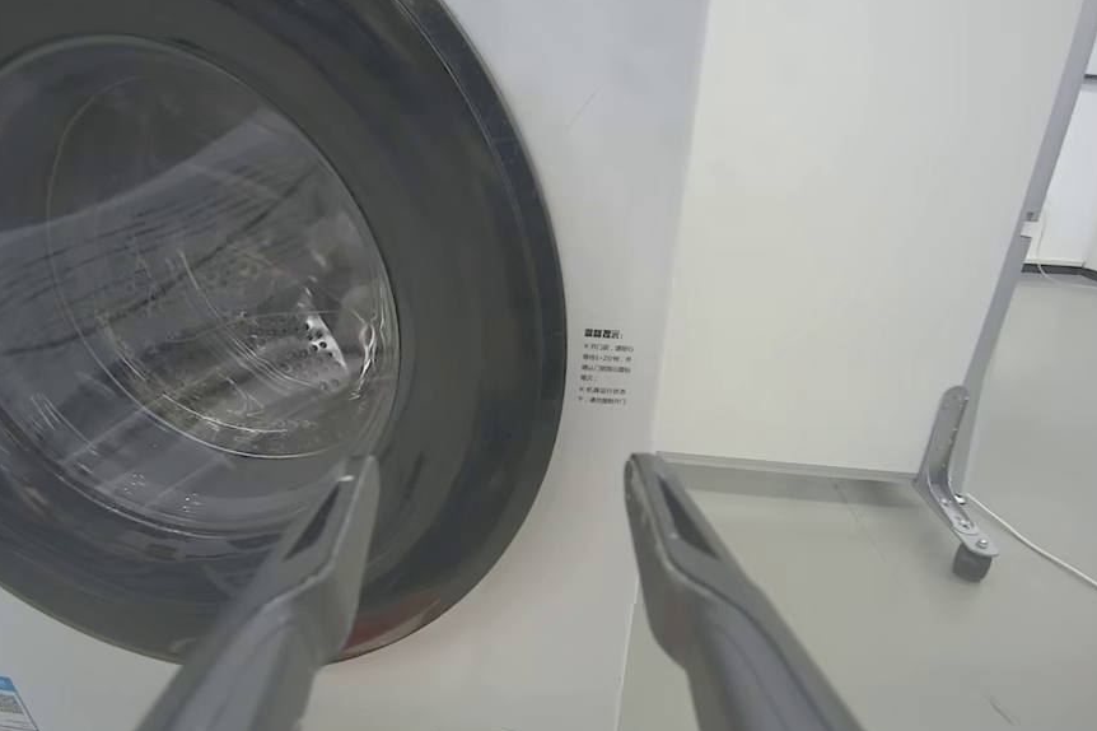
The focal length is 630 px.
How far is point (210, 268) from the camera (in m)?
0.40
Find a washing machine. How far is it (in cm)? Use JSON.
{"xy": [208, 217], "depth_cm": 38.4}
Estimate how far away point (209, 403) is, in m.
0.45
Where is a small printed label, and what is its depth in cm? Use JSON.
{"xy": [603, 350], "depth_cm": 37.1}
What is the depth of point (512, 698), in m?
0.50
